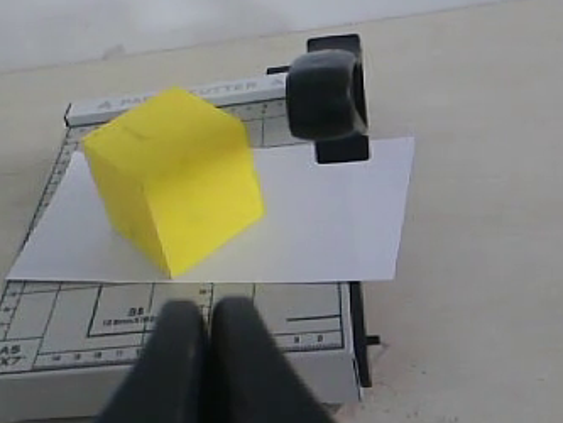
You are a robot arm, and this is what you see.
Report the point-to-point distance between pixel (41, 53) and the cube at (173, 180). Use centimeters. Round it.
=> 37
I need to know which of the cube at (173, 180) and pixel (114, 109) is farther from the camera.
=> pixel (114, 109)
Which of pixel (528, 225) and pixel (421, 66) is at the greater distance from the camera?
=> pixel (421, 66)
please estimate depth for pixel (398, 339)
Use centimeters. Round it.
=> 41
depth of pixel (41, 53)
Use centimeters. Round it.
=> 70
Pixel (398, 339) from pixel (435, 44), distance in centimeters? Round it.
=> 28
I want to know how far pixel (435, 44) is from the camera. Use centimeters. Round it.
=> 62
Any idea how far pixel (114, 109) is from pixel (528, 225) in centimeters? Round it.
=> 27
